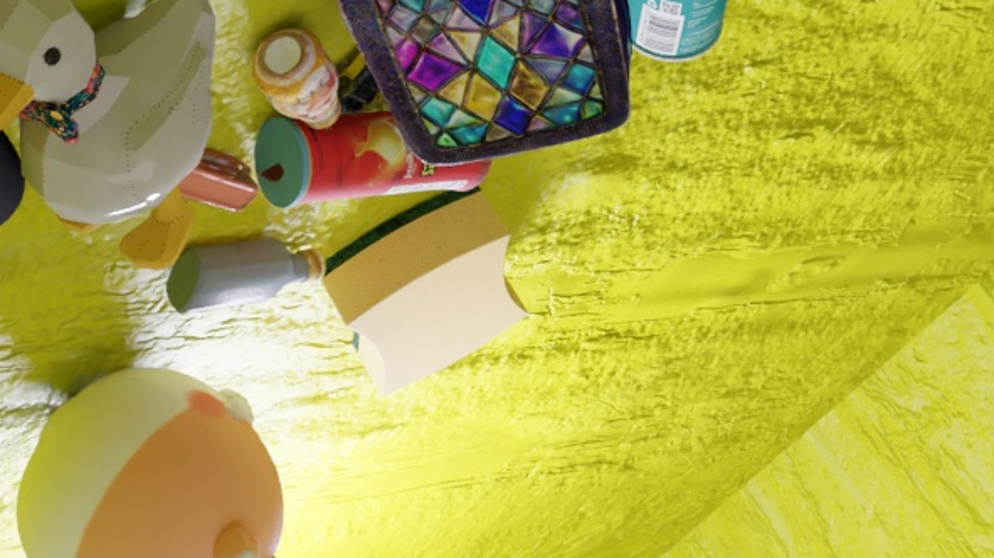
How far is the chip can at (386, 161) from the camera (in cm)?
141.6
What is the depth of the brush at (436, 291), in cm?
169.7
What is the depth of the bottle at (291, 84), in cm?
129.8
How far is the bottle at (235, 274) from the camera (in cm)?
151.8
